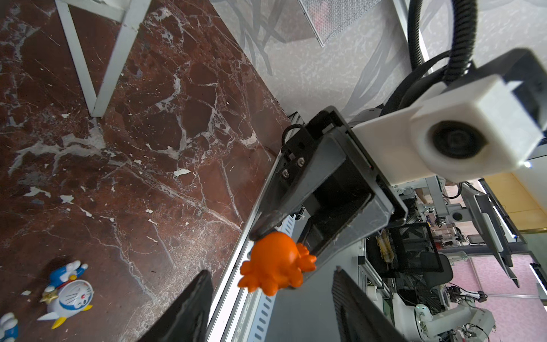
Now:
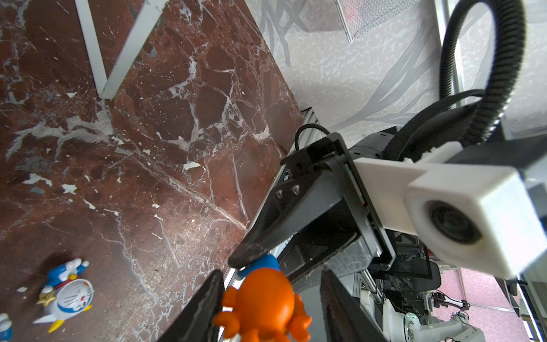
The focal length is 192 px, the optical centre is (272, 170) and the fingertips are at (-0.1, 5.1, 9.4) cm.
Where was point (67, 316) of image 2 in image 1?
[69, 313]
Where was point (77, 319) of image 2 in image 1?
[79, 320]
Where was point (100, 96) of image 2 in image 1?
[91, 115]
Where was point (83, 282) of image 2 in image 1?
[83, 282]
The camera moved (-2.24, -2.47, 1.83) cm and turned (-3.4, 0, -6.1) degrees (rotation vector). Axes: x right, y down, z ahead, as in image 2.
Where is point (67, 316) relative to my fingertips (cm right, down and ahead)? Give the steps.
Match in image 1: (69, 313)
Lens distortion: small
With the camera's turn undone = (69, 313) rotated by (3.4, 0, 6.1) degrees = (64, 275)
Shift in y = 275 - 316 = -41 px
Pixels from centre = 275 - 170 = 105 px
Depth = (focal length · move down - pixels from centre · move ahead) / shift = (192 · (-2.47) - 105 · 1.83) / (-41) = (-474.24 - 192.15) / (-41) = -666.39 / (-41) = 16.3 cm
Right of the camera ≈ -17.5 cm
Down from the camera ≈ 11.7 cm
Offset = (right, down, depth) - fingertips = (-17.5, 11.7, 16.3) - (-0.1, 5.1, 9.4) = (-17.4, 6.6, 6.9) cm
Is that point where the fingertips would close? no
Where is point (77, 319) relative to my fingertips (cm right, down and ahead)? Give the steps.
Match in image 1: (79, 320)
Lens distortion: small
With the camera's turn undone = (79, 320) rotated by (3.4, 0, 6.1) degrees = (73, 282)
Shift in y = 282 - 319 = -37 px
Pixels from centre = 282 - 170 = 112 px
Depth = (focal length · move down - pixels from centre · move ahead) / shift = (192 · (-2.47) - 112 · 1.83) / (-37) = (-474.24 - 204.96) / (-37) = -679.2 / (-37) = 18.4 cm
Right of the camera ≈ -18.8 cm
Down from the camera ≈ 13.4 cm
Offset = (right, down, depth) - fingertips = (-18.8, 13.4, 18.4) - (-0.1, 5.1, 9.4) = (-18.7, 8.3, 9.0) cm
Is that point where the fingertips would close? no
